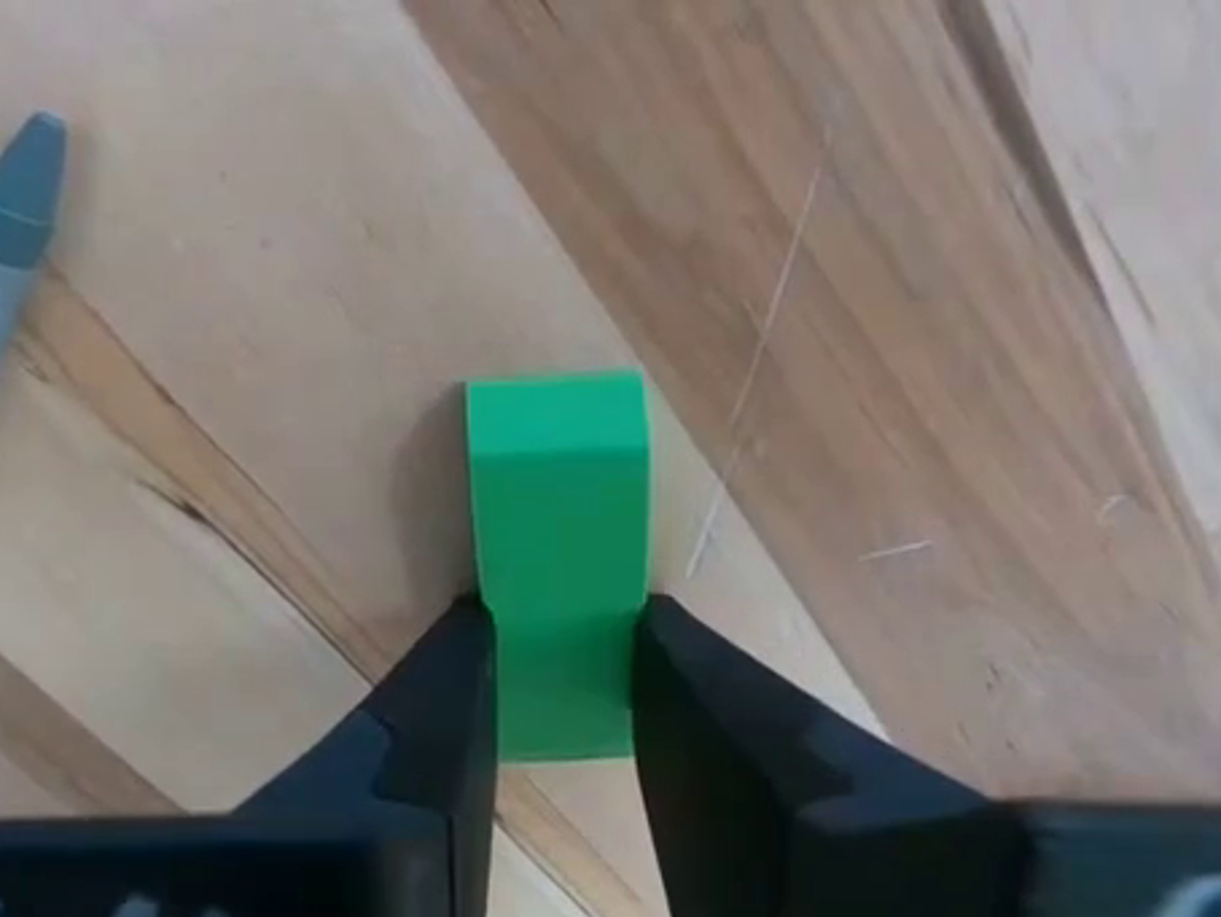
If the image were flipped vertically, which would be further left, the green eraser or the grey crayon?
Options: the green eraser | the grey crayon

the grey crayon

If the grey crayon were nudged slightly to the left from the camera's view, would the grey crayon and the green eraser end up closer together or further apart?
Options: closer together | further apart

further apart

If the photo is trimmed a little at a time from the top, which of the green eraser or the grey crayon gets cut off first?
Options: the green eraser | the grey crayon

the grey crayon

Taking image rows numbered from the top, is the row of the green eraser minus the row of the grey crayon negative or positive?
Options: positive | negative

positive

